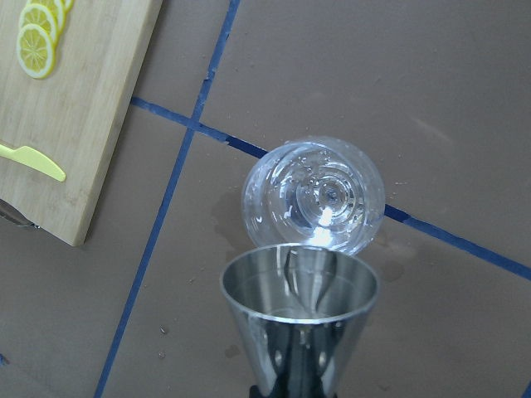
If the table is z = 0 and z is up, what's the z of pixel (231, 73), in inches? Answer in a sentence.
It's 0.0 inches up.
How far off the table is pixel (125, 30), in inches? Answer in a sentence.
Its height is 0.6 inches.
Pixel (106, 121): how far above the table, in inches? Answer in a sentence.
Its height is 0.6 inches.
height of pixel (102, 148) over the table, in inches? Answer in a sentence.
It's 0.6 inches up.
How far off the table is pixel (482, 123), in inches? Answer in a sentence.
It's 0.0 inches up.
